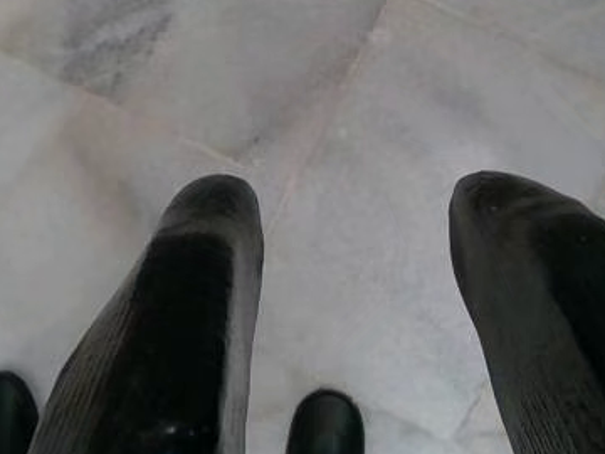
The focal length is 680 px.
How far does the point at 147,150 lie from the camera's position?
708 mm

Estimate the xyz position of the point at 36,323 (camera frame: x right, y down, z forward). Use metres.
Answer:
(-0.270, 0.097, 0.691)

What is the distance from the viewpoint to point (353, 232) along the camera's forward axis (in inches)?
26.81

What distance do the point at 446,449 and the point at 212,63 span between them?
0.447 meters

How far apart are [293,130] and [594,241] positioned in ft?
2.084

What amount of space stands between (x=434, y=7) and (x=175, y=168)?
32.1 cm

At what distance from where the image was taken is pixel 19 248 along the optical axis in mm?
703

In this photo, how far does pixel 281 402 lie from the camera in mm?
667

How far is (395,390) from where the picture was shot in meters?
0.661

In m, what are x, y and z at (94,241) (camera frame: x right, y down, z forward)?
(-0.215, 0.014, 0.699)

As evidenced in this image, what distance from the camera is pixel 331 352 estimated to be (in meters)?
0.669

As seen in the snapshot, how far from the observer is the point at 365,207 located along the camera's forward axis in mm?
683

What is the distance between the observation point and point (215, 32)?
717 millimetres

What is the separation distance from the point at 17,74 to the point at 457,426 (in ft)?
1.915

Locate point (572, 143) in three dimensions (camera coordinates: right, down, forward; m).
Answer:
(0.268, -0.083, 0.679)

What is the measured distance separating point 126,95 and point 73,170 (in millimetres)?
99

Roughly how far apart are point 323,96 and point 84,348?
643 millimetres

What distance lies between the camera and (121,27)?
0.728 metres
